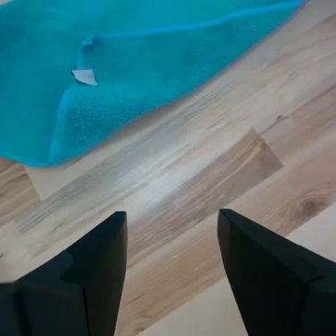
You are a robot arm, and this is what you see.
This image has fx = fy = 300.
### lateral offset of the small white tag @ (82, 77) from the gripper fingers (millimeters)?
Just about 64 mm left.

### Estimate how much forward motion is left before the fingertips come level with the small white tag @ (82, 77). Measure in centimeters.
About 18.4 cm along the axis.

